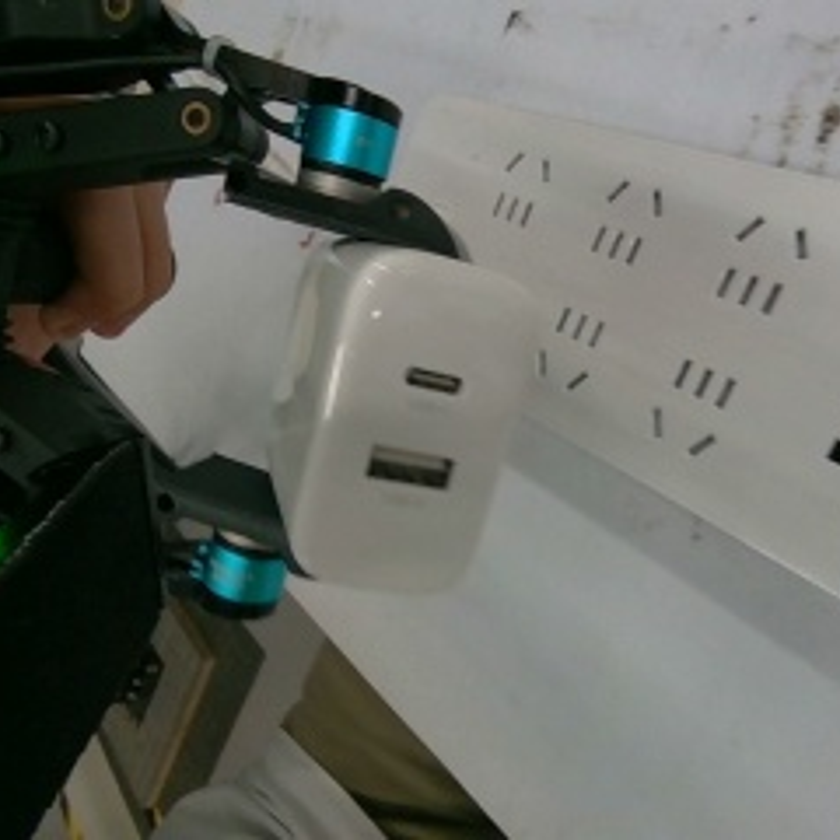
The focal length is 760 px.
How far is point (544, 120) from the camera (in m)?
0.239
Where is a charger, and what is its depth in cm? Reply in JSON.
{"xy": [390, 421], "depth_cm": 10.0}
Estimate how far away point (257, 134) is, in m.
0.124
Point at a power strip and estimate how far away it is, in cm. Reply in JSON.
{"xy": [803, 299], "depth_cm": 17.9}
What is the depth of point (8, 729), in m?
0.065
